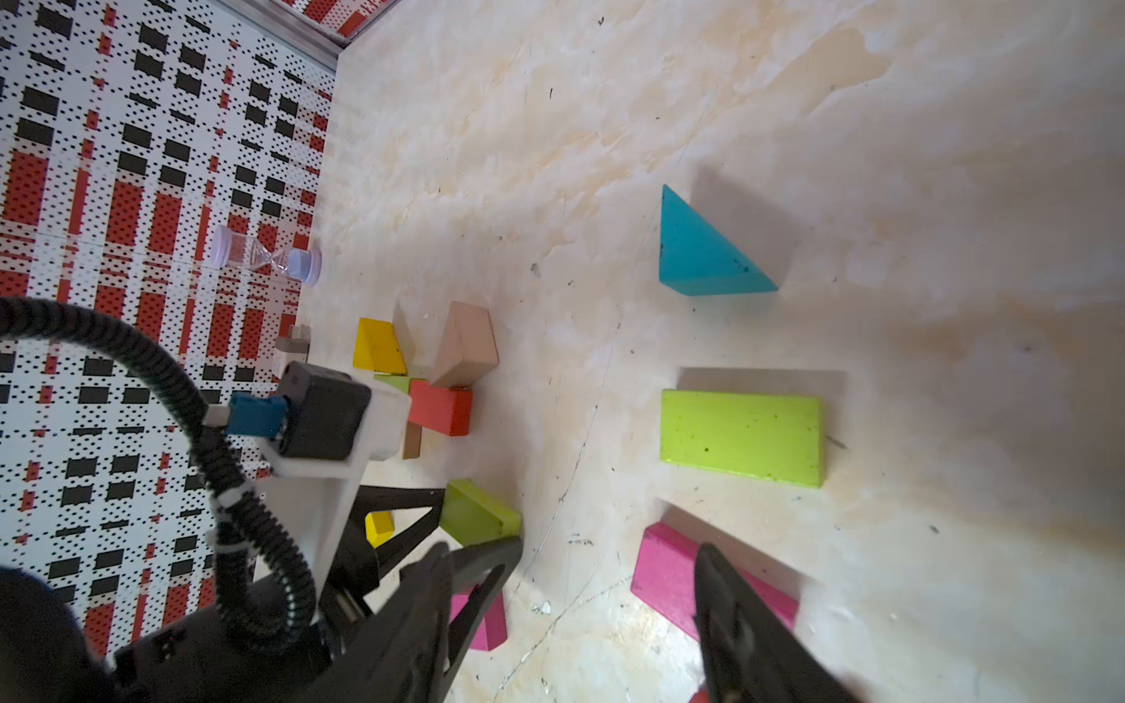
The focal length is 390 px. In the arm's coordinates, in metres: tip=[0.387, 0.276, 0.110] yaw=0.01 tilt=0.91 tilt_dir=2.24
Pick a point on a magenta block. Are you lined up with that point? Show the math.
Magenta block: at (661, 574)
Going straight down, the gripper lands at: (709, 513)
Error right in the image: about -0.016 m
Error up in the image: about -0.024 m
Image right, in the arm's axes = (cos(yaw), sin(yaw)) = (cos(0.01), sin(0.01)) = (1.000, 0.010)
Image up, in the arm's axes = (-sin(yaw), cos(yaw)) = (-0.010, 1.000)
Move = error right * image right + error up * image up = -0.016 * (1.000, 0.010) + (-0.024) * (-0.010, 1.000) = (-0.016, -0.024) m
New position = tip + move = (0.387, 0.276) + (-0.016, -0.024) = (0.371, 0.252) m
Length of the move = sqrt((-0.016)^2 + (-0.024)^2) = 0.029 m
Lined up (within 0.02 m)? 0.029 >= 0.02, so no
